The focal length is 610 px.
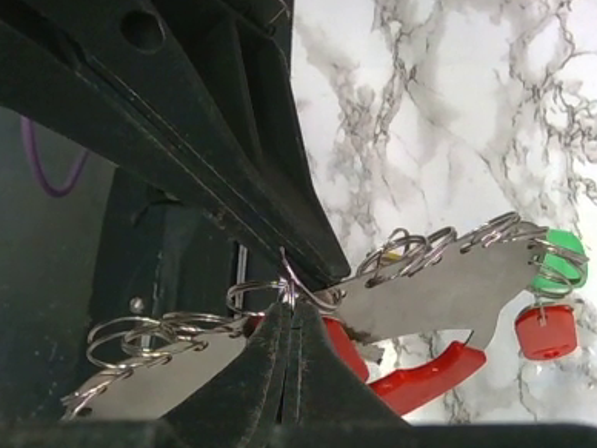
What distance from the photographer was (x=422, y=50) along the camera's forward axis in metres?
0.457

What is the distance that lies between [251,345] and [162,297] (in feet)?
1.139

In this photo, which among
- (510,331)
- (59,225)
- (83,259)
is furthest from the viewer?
(59,225)

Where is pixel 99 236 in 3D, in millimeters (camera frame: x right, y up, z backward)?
(-164, -10, -503)

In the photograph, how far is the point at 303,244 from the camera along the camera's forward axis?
0.518ft

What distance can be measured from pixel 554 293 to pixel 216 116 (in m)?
0.125

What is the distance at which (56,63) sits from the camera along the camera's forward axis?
134 millimetres

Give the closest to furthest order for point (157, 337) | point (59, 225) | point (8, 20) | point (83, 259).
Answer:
point (8, 20), point (157, 337), point (83, 259), point (59, 225)

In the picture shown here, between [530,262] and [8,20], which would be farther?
[530,262]

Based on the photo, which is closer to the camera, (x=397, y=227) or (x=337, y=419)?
(x=337, y=419)

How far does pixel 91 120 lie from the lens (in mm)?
143

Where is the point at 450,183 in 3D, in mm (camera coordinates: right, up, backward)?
(99, 26, -394)

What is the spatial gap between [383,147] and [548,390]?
0.199 meters

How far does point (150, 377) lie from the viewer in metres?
0.157

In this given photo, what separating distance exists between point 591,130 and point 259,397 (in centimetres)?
34.9

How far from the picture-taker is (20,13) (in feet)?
0.430

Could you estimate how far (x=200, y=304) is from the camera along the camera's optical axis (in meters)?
0.433

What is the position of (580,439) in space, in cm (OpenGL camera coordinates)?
(1.6, -1.2, -3.3)

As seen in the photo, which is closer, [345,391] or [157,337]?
[345,391]

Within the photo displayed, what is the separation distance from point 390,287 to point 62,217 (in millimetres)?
430

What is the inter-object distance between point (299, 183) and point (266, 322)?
0.056m

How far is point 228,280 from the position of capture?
433 mm

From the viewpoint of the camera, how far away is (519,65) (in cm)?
41.5
